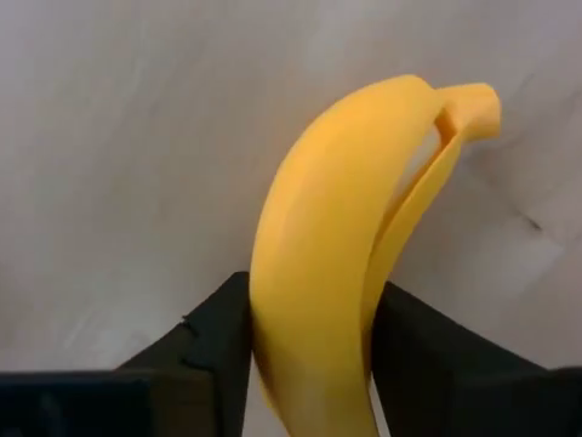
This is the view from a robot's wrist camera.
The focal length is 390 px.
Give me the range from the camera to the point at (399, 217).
3.4 in.

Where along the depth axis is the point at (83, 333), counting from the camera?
4.3 in.

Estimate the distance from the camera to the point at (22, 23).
3.6 in.

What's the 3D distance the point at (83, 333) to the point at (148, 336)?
0.7 in.

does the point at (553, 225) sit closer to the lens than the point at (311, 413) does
No.

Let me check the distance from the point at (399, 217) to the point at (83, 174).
3.1 in.

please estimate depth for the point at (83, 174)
3.9 in.

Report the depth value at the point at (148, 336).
4.3 in.

